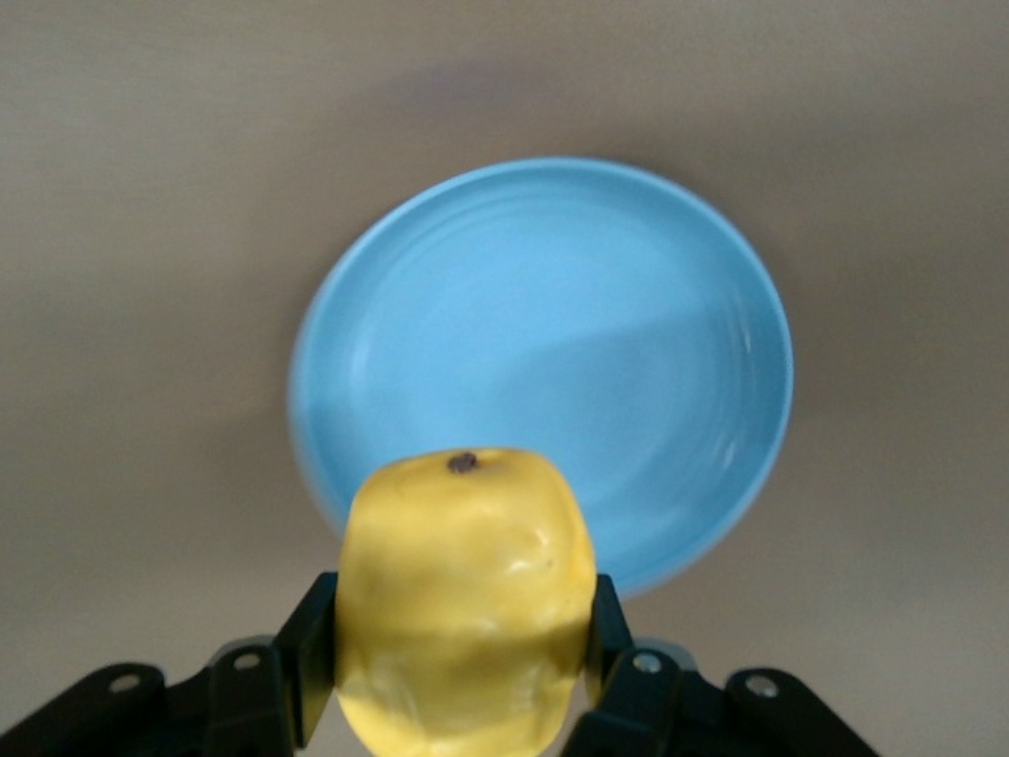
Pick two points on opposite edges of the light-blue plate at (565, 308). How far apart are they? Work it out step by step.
Physical size ~ 19.1 cm
Opposite edges: (310, 305), (786, 418)
Size in pixels = sqrt((786 - 310)**2 + (418 - 305)**2) = 489 px
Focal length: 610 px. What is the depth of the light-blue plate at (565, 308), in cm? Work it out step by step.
Distance = focal length * physical size / size in pixels = 610 * 19.1 / 489 = 23.8 cm
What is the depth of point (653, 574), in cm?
27.8
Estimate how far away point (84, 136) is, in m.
0.21
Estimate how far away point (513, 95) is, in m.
0.21
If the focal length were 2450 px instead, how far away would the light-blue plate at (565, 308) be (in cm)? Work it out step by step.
Distance = focal length * physical size / size in pixels = 2450 * 19.1 / 489 = 95.7 cm
